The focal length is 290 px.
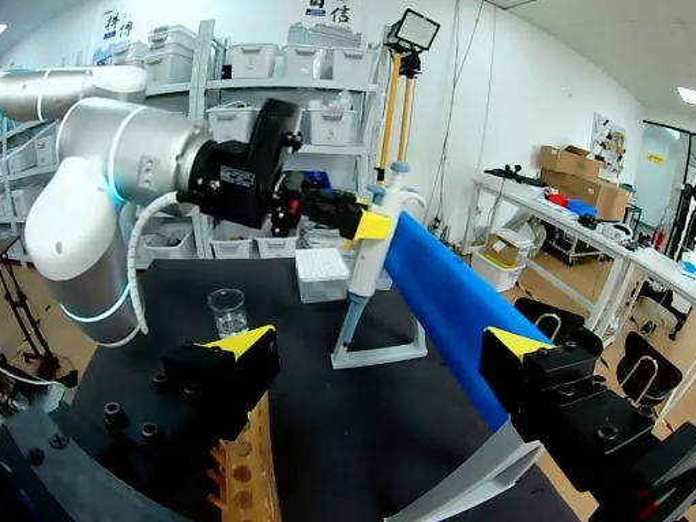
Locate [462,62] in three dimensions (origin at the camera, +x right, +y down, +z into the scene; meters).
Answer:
(1.003, -1.798, 1.998)

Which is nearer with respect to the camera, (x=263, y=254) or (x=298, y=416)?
(x=298, y=416)

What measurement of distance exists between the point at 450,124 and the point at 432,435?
257.3 centimetres

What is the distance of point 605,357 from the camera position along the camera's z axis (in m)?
1.259

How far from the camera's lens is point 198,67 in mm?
1308

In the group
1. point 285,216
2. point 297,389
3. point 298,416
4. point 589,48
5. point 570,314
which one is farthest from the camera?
point 589,48

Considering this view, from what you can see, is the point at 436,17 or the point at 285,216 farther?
the point at 436,17

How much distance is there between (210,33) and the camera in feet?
3.977

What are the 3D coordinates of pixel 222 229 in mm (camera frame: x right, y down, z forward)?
(-964, -217, 2047)

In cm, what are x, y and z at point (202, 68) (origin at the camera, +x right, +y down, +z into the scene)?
(-95.5, -113.7, 132.0)

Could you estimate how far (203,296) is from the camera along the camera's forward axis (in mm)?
596

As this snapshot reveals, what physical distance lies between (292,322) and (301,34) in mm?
2210

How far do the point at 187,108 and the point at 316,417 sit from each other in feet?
7.266

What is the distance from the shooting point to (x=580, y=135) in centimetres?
253.9

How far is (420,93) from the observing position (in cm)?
210.0

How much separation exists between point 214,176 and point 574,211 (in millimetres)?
2031

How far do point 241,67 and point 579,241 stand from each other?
3.417 metres

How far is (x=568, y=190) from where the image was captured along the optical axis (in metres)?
2.308

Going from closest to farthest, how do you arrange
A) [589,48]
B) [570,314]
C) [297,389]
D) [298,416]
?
[298,416]
[297,389]
[570,314]
[589,48]

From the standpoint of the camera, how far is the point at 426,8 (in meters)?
1.715

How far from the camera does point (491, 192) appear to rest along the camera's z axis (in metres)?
2.095

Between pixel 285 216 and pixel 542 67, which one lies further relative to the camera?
pixel 542 67

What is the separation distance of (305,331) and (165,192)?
0.380m
